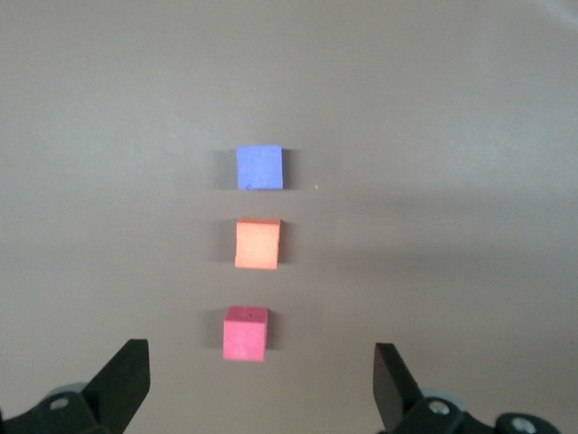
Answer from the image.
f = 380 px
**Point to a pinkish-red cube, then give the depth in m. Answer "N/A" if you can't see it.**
[245, 335], 0.551 m

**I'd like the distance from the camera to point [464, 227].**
0.589 m.

